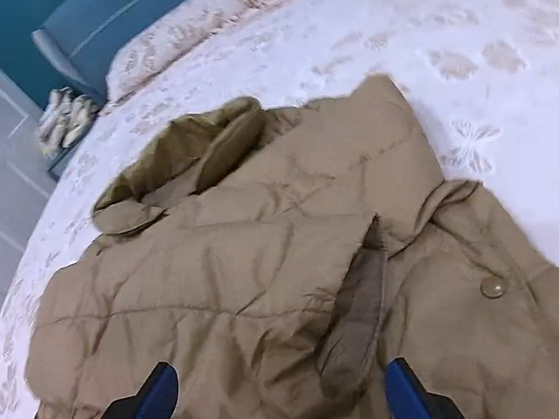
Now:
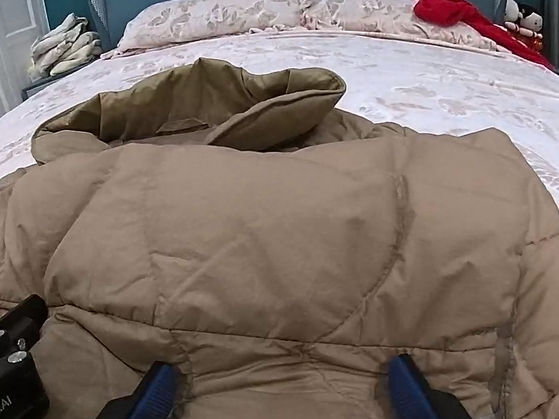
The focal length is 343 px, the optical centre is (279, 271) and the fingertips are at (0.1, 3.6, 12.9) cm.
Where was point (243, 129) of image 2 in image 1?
[210, 166]
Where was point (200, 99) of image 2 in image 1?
[185, 144]
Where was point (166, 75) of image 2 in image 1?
[156, 140]
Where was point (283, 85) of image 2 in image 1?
[225, 118]
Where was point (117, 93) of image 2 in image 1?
[131, 165]
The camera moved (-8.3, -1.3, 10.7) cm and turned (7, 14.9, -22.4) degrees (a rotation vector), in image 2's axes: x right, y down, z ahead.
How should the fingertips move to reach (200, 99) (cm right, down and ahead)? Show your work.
Match in image 1: (185, 144)
Lens distortion: too large to triangulate
Depth by eye ~ 25.4 cm
Right of the camera ~ -6.6 cm
Down from the camera ~ -14.3 cm
Offset = (right, down, depth) - fingertips = (-6.6, -14.3, 25.4) - (0.1, 3.6, 12.9) = (-6.7, -17.9, 12.5) cm
Between the fingers? no
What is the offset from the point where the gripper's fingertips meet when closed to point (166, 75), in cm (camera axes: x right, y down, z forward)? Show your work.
Match in image 1: (156, 140)
Lens distortion: too large to triangulate
Depth by eye ~ 23.5 cm
Right of the camera ~ -9.2 cm
Down from the camera ~ -16.0 cm
Offset = (right, down, depth) - fingertips = (-9.2, -16.0, 23.5) - (0.1, 3.6, 12.9) = (-9.3, -19.6, 10.6) cm
Between the fingers? no
